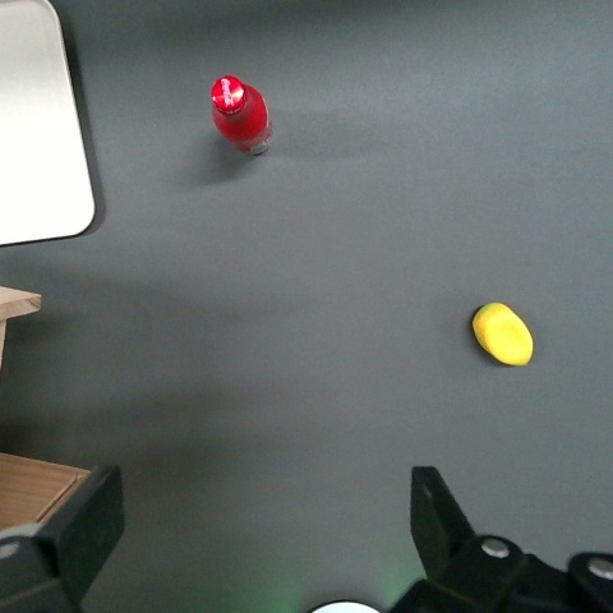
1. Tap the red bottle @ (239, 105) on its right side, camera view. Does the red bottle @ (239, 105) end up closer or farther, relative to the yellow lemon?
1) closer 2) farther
2
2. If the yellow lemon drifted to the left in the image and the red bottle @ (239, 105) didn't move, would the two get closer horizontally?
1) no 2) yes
2
